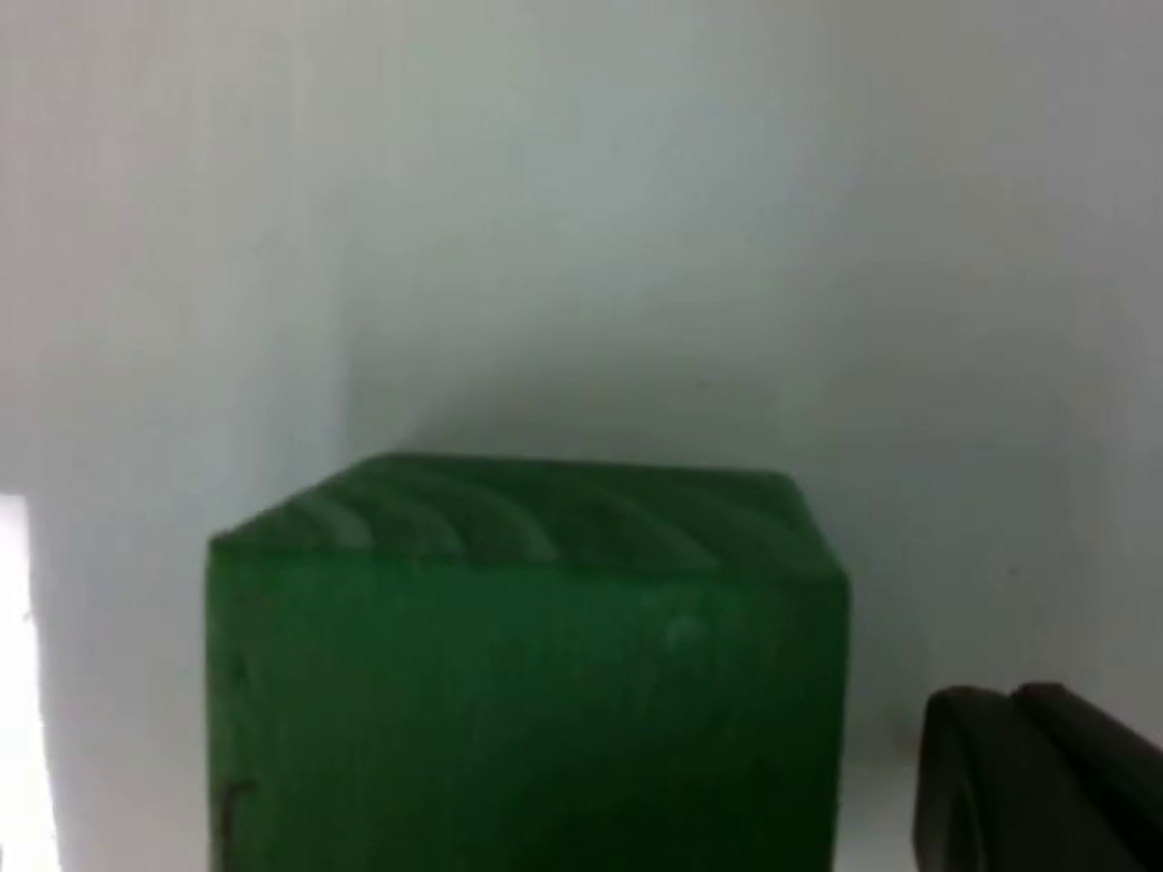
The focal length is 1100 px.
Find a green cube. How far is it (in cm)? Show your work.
Position in the image: (527, 663)
Edge pixels: (208, 663), (845, 663)
Apparent span = 845 - 208 = 637 px
Real span ≈ 4.9 cm
Distance from the camera = focal length * real span / apparent span = 1100 * 4.9 / 637 = 8.5 cm
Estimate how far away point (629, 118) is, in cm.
12.6
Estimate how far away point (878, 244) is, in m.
0.125
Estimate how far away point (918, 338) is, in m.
0.126
